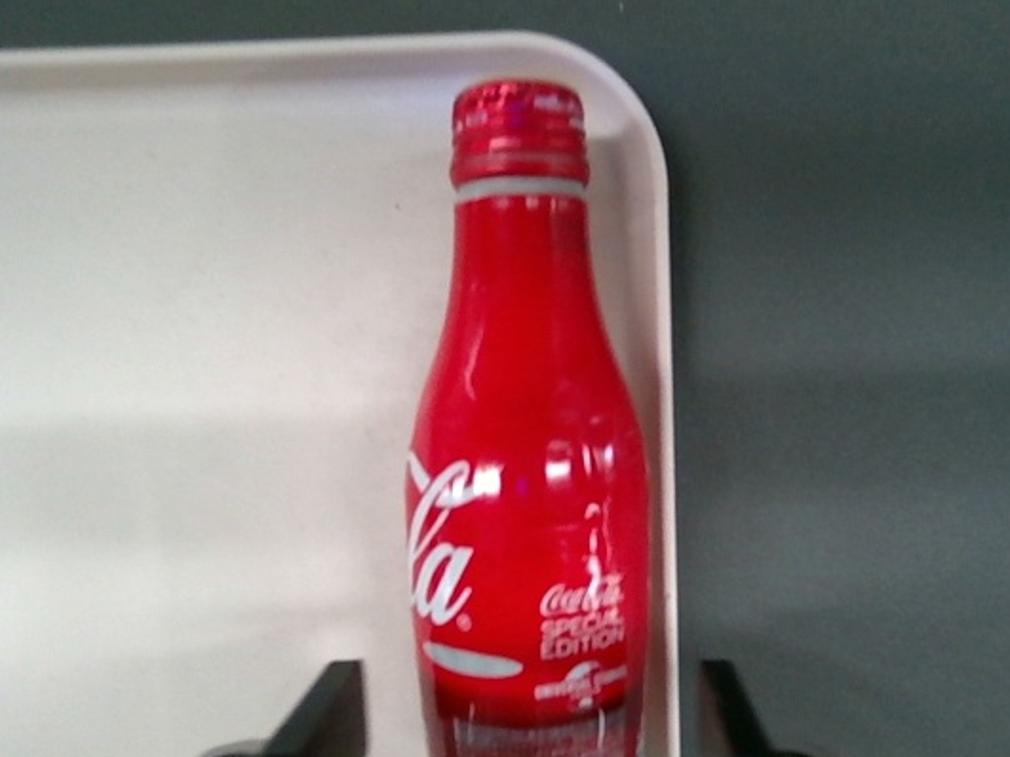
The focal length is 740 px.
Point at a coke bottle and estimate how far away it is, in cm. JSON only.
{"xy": [527, 472], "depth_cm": 14.0}
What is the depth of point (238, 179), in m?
0.183
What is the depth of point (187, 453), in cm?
19.0
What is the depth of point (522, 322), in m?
0.144
